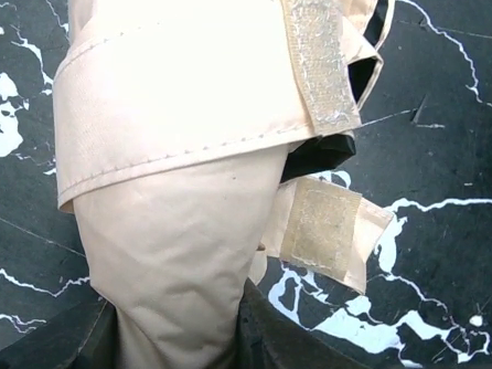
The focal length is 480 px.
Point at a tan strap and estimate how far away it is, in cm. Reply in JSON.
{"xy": [321, 59], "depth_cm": 9.6}
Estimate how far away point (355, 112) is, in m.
0.10
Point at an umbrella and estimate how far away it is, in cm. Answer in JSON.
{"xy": [189, 114], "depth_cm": 9.1}
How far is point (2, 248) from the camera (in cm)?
15.0
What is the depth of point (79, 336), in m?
0.09
